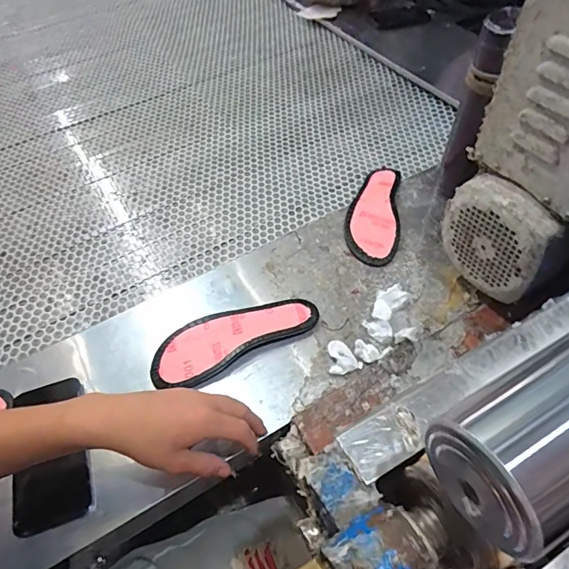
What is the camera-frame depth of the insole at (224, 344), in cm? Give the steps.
Opposite edges: (151, 381), (309, 301)
Physical size across the view ≈ 22.5 cm
Size in pixels = sqrt((309 - 151)^2 + (381 - 301)^2) = 177 px
Focal length ≈ 460 px
Distance = focal length * physical size / size in pixels = 460 * 22.5 / 177 = 58.5 cm
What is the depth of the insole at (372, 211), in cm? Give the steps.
Opposite edges: (375, 169), (374, 267)
Physical size across the view ≈ 15.1 cm
Size in pixels = sqrt((375 - 374)^2 + (267 - 169)^2) = 98 px
Distance = focal length * physical size / size in pixels = 460 * 15.1 / 98 = 70.9 cm
